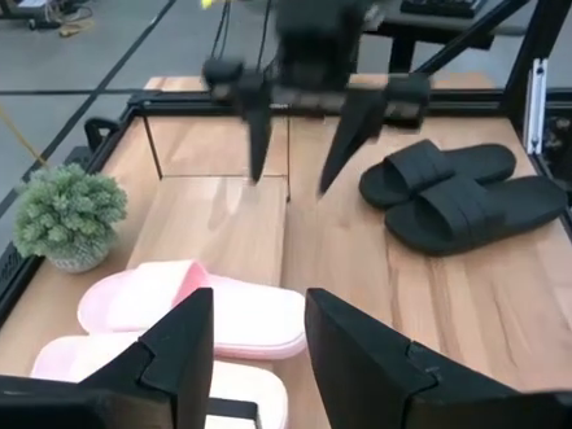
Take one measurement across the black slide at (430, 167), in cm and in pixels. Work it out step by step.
Actual size ≈ 23.6 cm
Edges: (360, 185), (508, 149)
Size in pixels = √((508 − 360)² + (185 − 149)²) = 152 px
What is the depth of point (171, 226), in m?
0.588
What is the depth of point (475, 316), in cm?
48.2
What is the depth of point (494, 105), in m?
0.757
